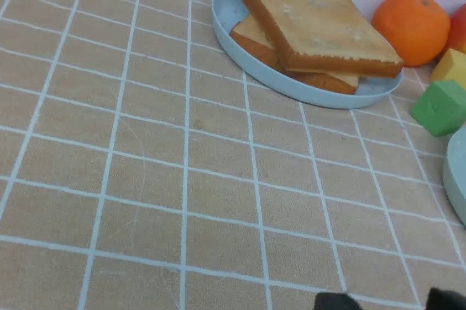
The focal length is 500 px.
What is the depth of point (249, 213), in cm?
30.2
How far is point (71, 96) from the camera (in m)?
0.326
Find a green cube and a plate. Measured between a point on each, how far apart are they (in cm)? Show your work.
Green cube: pixel (444, 106), depth ≈ 42.4 cm
Plate: pixel (267, 76), depth ≈ 40.2 cm
Difference across the image ≈ 15.4 cm
Depth difference = 42.4 - 40.2 = 2.2 cm
Distance = √(difference across the image² + depth difference²) = √(15.4² + 2.2²) = 15.6 cm
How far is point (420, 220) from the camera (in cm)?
34.8
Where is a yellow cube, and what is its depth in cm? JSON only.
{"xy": [459, 68], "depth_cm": 47.5}
